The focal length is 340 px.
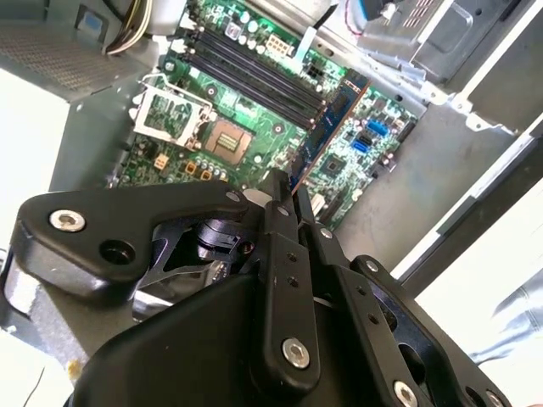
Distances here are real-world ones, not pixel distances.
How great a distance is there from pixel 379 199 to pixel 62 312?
12.68 inches

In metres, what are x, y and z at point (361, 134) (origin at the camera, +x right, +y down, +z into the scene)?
(0.094, -0.070, 0.344)

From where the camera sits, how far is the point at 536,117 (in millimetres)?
196

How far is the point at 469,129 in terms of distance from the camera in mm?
270

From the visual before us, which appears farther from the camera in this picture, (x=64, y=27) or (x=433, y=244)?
(x=64, y=27)

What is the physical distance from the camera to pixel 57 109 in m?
0.19

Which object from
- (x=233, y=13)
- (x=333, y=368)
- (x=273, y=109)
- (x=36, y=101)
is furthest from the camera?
(x=273, y=109)

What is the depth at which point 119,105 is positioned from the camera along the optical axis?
0.28 meters

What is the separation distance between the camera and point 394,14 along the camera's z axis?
0.807 feet

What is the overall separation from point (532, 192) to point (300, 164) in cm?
15.4

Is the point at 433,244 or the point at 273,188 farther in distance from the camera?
the point at 433,244

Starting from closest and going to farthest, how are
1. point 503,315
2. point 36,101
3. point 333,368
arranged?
point 333,368 → point 36,101 → point 503,315

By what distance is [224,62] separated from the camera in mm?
307

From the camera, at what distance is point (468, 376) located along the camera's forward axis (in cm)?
8.1

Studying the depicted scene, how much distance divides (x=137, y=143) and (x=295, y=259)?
305 mm

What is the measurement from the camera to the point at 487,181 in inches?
8.09

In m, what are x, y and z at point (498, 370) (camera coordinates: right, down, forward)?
(0.578, 0.424, 0.842)

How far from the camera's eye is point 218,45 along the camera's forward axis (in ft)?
0.98

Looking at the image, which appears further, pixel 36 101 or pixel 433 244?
pixel 433 244

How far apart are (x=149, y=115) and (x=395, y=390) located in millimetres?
331

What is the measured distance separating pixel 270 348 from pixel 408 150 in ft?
1.05

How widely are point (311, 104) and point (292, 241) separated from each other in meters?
0.25

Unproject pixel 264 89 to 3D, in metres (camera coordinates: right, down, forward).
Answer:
(-0.006, -0.108, 0.319)
